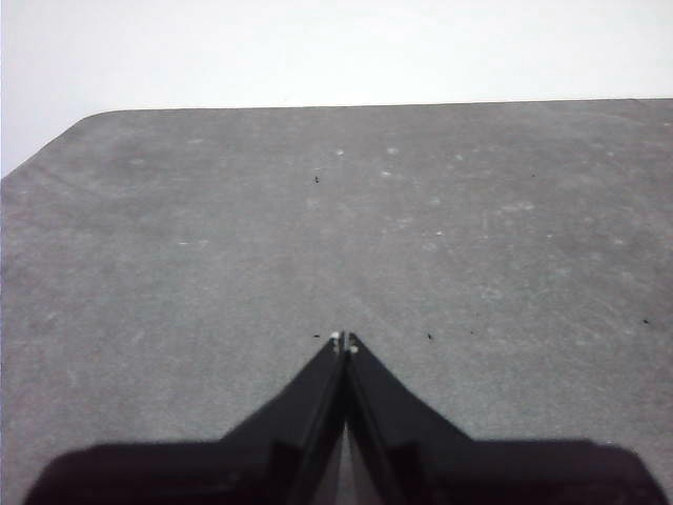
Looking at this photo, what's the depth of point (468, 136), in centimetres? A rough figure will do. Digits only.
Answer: 63
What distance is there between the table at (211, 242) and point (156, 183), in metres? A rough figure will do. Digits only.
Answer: 0.15
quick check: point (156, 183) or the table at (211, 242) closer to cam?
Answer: table at (211, 242)
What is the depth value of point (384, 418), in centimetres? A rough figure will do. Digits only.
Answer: 9
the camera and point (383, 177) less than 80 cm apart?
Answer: Yes
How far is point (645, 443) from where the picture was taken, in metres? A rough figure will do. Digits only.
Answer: 0.24
